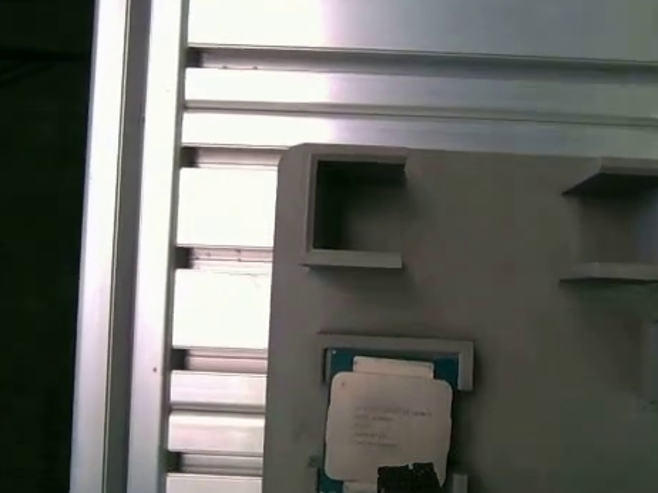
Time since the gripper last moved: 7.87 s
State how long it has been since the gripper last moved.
7.87 s

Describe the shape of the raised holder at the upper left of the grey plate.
It is a squared C shape, open on the right side.

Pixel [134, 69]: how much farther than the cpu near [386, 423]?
4.0 cm

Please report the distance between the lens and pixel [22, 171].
112.2 cm

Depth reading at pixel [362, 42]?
22.7 cm

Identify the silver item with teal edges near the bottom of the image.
It is a computer processor (CPU).

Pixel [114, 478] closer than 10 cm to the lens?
nope

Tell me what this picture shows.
A CPU sits in a holder on a grey plate with raised brackets, which rests on a slotted metal surface beside a dark area.

